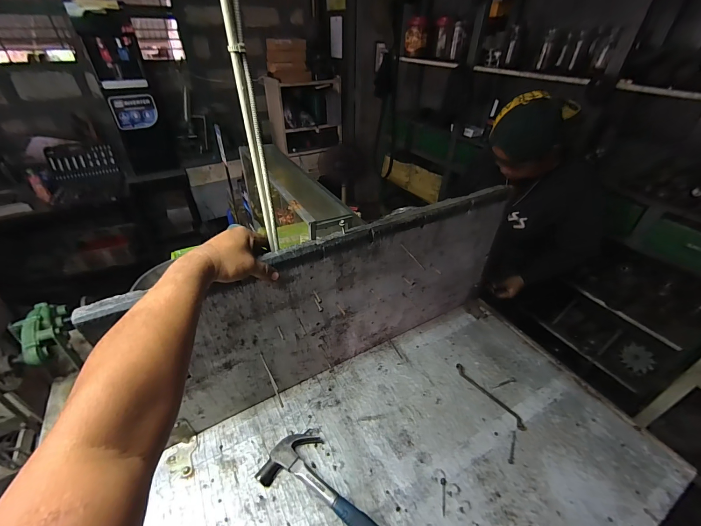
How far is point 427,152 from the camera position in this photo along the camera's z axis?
6.145 ft

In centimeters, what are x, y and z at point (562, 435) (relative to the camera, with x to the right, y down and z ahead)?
(48.1, 39.0, 69.9)

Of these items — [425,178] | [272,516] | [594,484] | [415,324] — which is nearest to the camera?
[272,516]

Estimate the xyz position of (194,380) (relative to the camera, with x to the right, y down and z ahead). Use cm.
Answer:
(-29.6, 22.3, 58.5)

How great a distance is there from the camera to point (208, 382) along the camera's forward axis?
607 millimetres

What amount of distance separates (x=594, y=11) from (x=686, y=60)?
39.5 centimetres

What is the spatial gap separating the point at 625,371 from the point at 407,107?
1929 millimetres

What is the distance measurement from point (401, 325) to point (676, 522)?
1.44 meters

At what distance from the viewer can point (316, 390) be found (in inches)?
30.10

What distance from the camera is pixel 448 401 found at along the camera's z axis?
2.443 feet

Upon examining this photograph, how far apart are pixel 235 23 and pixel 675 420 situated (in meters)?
1.66

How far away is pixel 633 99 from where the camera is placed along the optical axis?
1115 mm

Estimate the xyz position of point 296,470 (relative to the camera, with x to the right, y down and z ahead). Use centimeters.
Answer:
(-10.8, 41.2, 61.3)

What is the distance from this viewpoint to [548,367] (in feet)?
2.72

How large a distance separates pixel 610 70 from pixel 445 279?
0.89 metres

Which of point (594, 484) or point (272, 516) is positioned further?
point (594, 484)

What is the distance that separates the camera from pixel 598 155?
1.22 metres

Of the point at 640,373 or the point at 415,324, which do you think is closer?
the point at 415,324

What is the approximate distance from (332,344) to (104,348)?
1.661 feet

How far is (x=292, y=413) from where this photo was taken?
2.360 ft

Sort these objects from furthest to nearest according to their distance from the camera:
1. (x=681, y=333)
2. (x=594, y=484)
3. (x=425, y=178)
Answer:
1. (x=425, y=178)
2. (x=681, y=333)
3. (x=594, y=484)

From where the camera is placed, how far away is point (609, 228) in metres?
1.19

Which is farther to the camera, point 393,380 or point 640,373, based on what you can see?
point 640,373
